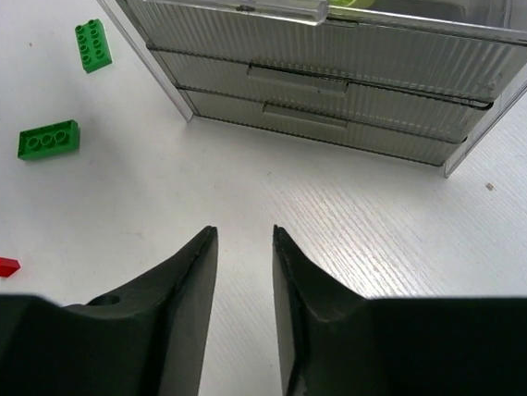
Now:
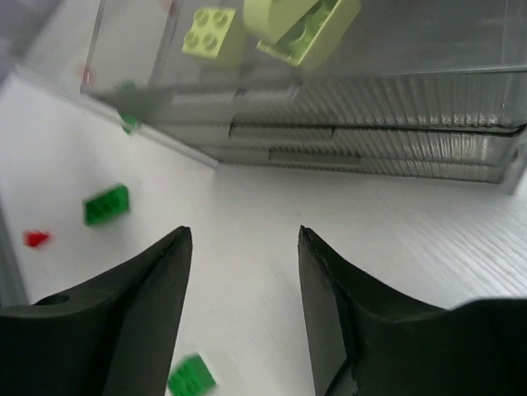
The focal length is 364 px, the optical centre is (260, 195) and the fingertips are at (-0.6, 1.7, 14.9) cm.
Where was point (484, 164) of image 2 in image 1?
[446, 140]
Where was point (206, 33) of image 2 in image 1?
out of view
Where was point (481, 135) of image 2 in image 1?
[463, 106]
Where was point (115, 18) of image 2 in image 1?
out of view
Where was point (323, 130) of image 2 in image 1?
[339, 83]
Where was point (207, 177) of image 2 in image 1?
[177, 128]
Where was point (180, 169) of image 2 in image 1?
[147, 116]
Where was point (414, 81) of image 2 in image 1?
[436, 39]
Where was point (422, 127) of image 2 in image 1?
[420, 92]
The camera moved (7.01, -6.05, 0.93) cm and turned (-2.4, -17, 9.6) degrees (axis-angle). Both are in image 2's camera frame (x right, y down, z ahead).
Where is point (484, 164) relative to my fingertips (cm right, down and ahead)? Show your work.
In image 1: (446, 140)
Lens distortion: small
Without the rotation = (446, 140) rotated by (2.4, 17, -9.6) degrees = (597, 61)
Shift in x = 597 - 484 = 113 px
Pixels from centre = 597 - 260 = 337 px
Depth = (focal length * move right - pixels from centre * move ahead) / shift = (364 * 7.01 - 337 * 0.93) / 113 = (2551.64 - 313.41) / 113 = 2238.23 / 113 = 19.8 cm
Right of the camera ≈ 12.4 cm
Down from the camera ≈ -1.7 cm
Offset = (right, down, depth) - fingertips = (12.4, -1.7, 19.8) - (-0.6, 1.7, 14.9) = (13.0, -3.4, 4.9) cm
Would the fingertips close on that exact spot? no
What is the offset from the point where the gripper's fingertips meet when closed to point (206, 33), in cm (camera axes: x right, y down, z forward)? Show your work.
In image 1: out of view, so can't triangulate
Depth by eye ≈ 22.3 cm
Right of the camera = (x - centre x) * depth / focal length = (206 - 260) * 22.3 / 364 = -3.3 cm
Down from the camera = (y - centre y) * depth / focal length = (33 - 195) * 22.3 / 364 = -9.9 cm
Offset = (right, down, depth) - fingertips = (-3.3, -9.9, 22.3) - (-0.6, 1.7, 14.9) = (-2.7, -11.6, 7.4) cm
Would the fingertips close on that exact spot? no
